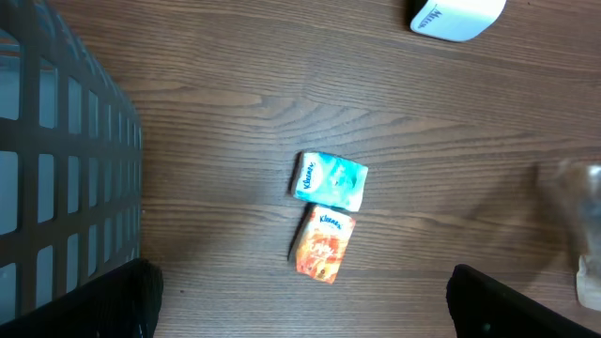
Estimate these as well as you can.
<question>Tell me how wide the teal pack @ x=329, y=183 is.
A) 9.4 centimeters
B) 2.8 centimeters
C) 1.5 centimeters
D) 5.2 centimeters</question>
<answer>D)</answer>
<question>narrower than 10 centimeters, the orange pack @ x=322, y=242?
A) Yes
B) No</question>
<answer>A)</answer>
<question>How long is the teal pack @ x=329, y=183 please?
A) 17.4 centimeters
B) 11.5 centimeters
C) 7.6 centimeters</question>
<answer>C)</answer>
